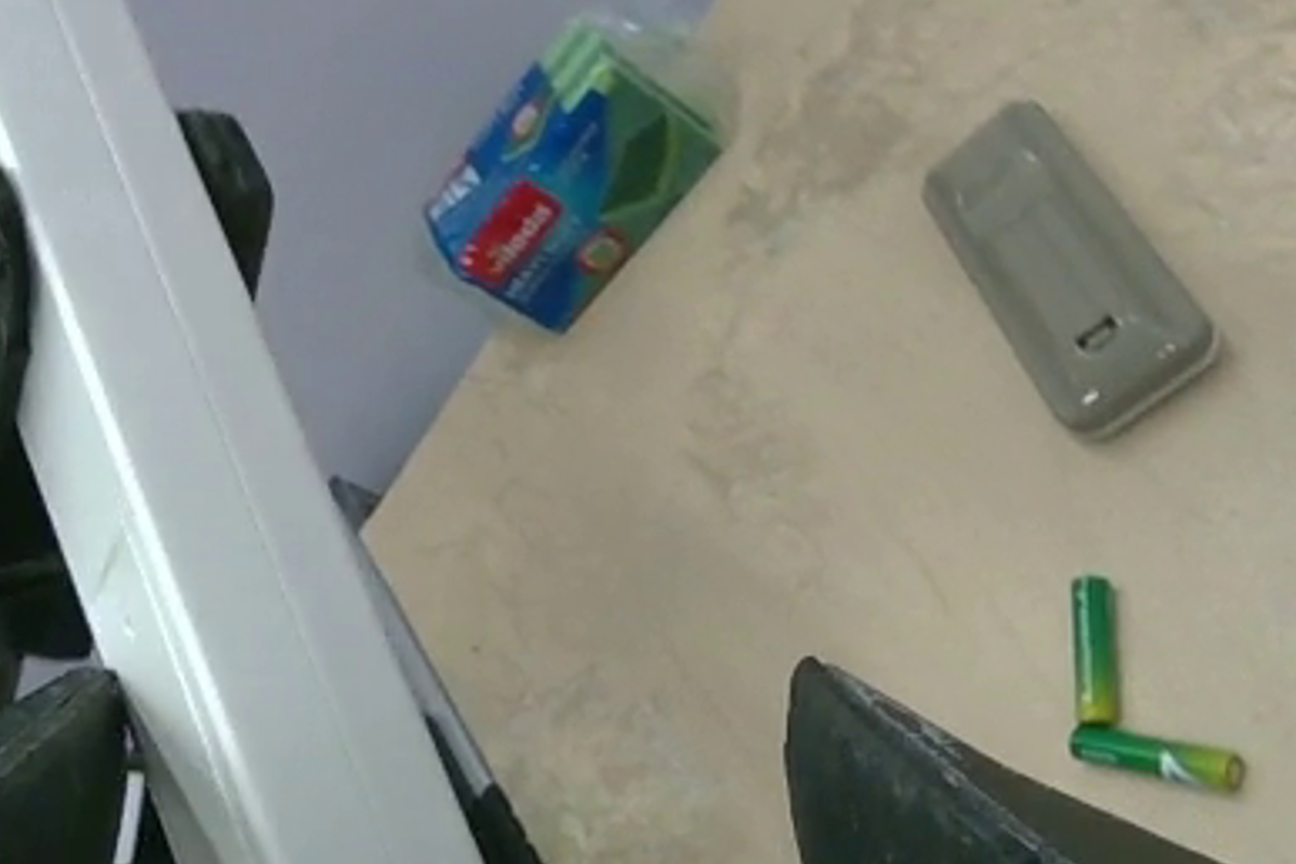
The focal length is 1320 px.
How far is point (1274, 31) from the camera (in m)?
0.402
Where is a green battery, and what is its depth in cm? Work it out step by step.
Position in the image: (1163, 758)
Opposite edges: (1074, 737), (1240, 775)
Size in the image = √((1240 − 1074)² + (775 − 737)²) = 170 px
Actual size ≈ 4.2 cm
Distance = focal length × actual size ÷ size in the image = 1320 × 4.2 ÷ 170 = 32.6 cm
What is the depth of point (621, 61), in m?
0.570
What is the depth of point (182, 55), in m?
0.623
